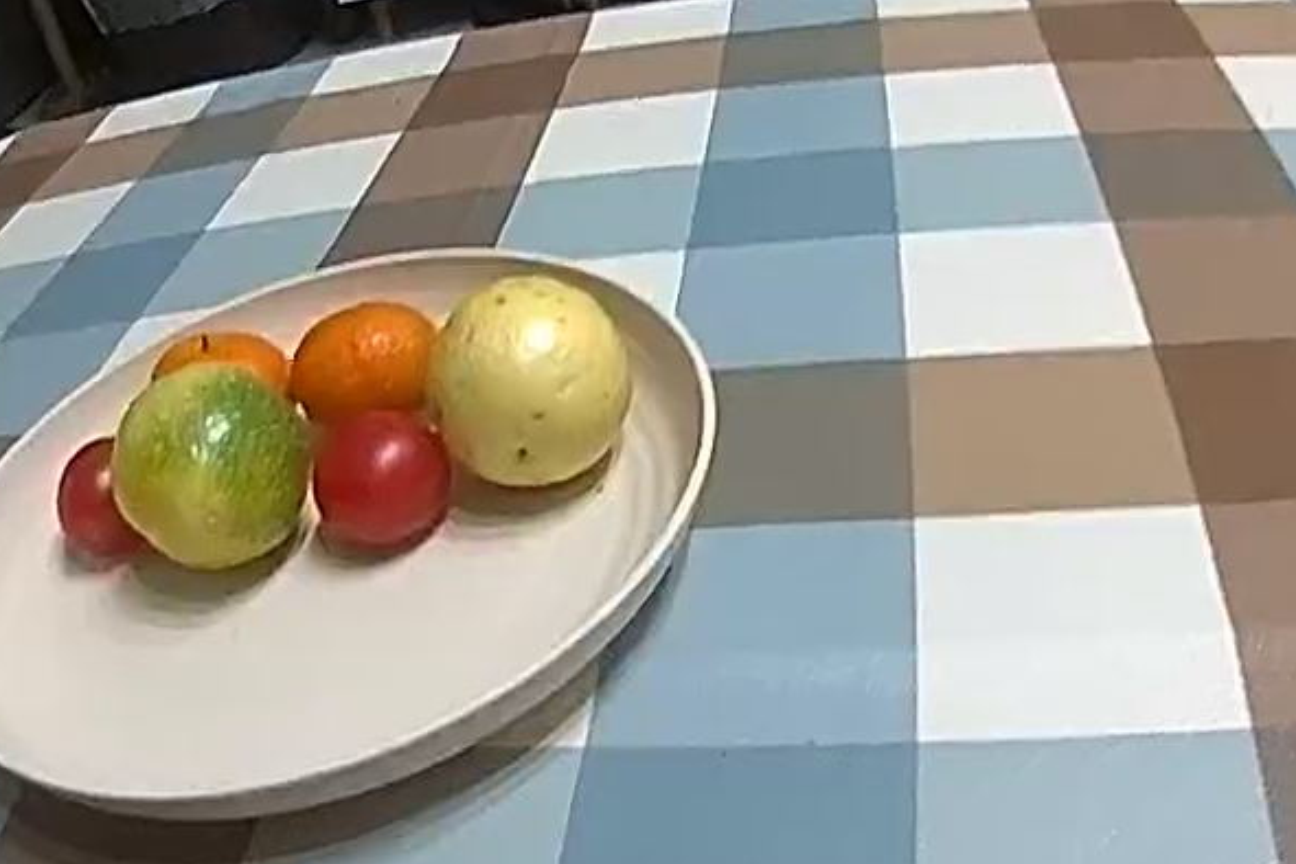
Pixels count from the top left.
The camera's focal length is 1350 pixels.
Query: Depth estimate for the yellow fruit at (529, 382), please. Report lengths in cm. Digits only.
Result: 31.4
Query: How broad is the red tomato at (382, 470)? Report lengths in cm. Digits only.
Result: 3.4
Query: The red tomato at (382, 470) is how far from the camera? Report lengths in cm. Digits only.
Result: 32.5
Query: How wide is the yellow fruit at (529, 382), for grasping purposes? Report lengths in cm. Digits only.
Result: 4.8
